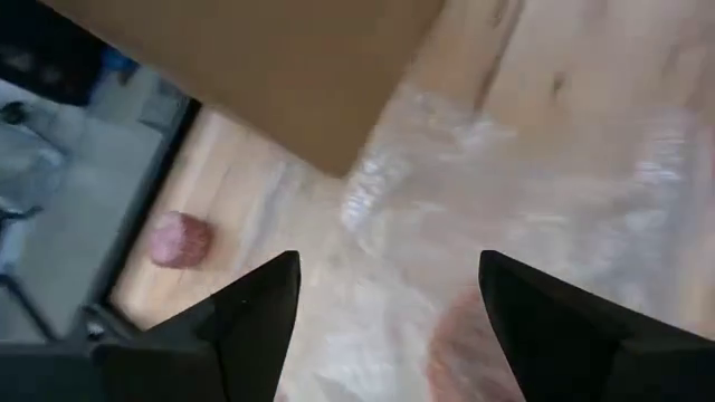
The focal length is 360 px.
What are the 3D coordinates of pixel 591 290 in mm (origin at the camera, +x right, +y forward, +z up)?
(160, 249, -60)

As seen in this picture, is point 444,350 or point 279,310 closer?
point 279,310

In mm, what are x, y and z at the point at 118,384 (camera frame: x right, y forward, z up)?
(-25, 37, -18)

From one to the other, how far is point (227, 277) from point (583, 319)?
373 millimetres

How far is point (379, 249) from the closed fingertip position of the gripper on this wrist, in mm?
214

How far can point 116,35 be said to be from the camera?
164 mm

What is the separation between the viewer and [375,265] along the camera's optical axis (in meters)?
0.32

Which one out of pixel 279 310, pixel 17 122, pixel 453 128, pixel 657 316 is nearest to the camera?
pixel 279 310

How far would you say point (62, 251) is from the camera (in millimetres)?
1947

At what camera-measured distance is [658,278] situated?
0.23 m

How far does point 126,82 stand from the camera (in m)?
2.03

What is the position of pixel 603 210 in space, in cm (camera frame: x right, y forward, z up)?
(17.4, 25.6, -0.4)

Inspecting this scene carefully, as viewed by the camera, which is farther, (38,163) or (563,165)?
(38,163)

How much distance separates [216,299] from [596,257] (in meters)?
0.27

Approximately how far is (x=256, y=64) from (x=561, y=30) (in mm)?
249

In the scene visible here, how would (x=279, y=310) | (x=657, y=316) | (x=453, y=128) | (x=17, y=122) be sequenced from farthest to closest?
(x=17, y=122) > (x=453, y=128) > (x=657, y=316) > (x=279, y=310)

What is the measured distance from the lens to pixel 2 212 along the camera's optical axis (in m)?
2.17

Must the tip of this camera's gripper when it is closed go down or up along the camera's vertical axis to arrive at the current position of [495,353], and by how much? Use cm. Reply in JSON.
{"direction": "down", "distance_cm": 9.0}

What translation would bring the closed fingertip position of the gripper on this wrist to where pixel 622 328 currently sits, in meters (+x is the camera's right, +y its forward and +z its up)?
(0.035, -0.048, -0.002)

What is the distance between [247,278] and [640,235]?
0.27 meters

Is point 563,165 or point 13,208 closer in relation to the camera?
point 563,165

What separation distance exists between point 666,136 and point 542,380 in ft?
0.85

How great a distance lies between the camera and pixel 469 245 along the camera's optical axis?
29.0cm

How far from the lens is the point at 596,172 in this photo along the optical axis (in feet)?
0.87

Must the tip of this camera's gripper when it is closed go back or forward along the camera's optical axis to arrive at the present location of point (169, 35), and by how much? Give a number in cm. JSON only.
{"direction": "forward", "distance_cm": 7.0}

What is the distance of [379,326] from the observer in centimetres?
30.7

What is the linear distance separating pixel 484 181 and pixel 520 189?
2.8cm
